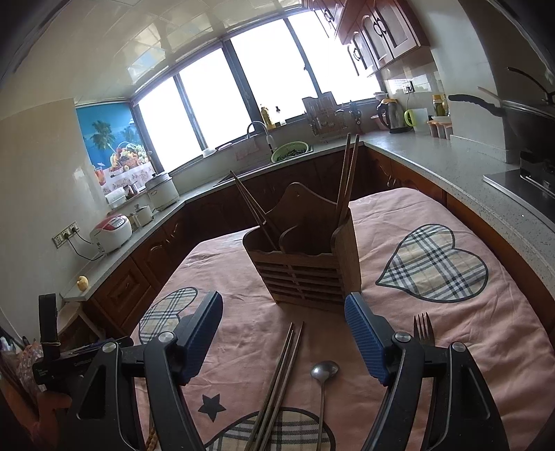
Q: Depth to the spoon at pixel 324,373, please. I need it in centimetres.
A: Looking through the camera, the spoon at pixel 324,373 is about 20.6cm away.
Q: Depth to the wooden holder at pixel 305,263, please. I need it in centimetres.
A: Looking through the camera, the wooden holder at pixel 305,263 is about 25.1cm away.
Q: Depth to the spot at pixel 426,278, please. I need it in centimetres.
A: Looking through the camera, the spot at pixel 426,278 is about 25.8cm away.
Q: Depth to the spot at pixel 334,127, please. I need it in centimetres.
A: Looking through the camera, the spot at pixel 334,127 is about 143.9cm away.
